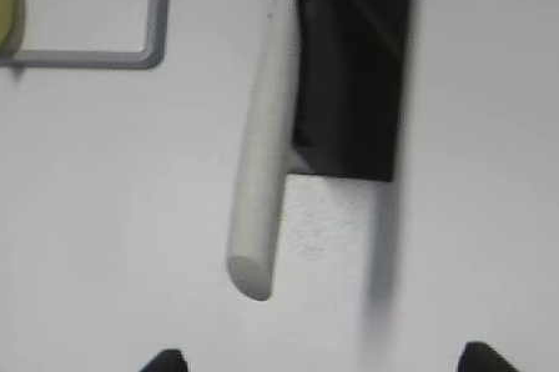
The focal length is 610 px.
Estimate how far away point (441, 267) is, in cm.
37.0
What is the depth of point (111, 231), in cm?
41.4
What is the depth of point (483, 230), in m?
0.367
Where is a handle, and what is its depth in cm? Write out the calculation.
Position in the image: (270, 120)
Opposite edges: (244, 142), (290, 148)
Size in the image = sqrt((290 - 244)**2 + (148 - 142)**2) = 46 px
Actual size ~ 1.9 cm
Depth = focal length * actual size / size in the image = 610 * 1.9 / 46 = 25.2 cm
